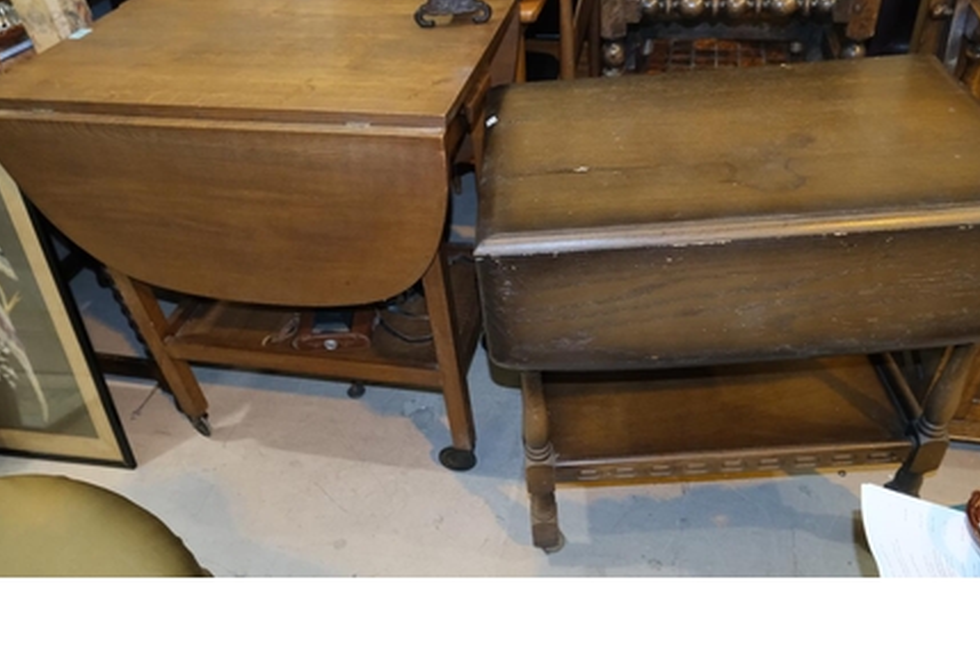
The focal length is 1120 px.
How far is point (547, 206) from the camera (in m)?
1.25
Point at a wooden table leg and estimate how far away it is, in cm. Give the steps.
Location: (451, 366)
Edges: (437, 250), (464, 469)
Apparent size = √((464 − 437)² + (469 − 250)²) = 221 px
Physical size ≈ 32.0 cm
Depth = focal length × physical size / apparent size = 1120 × 32.0 / 221 = 162.2 cm
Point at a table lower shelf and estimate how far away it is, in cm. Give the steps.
Location: (725, 421)
Edges: (551, 430), (908, 416)
Apparent size = √((908 − 551)² + (430 − 416)²) = 357 px
Physical size ≈ 48.7 cm
Depth = focal length × physical size / apparent size = 1120 × 48.7 / 357 = 152.8 cm
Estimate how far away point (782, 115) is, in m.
1.38
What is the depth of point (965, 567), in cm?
123.3
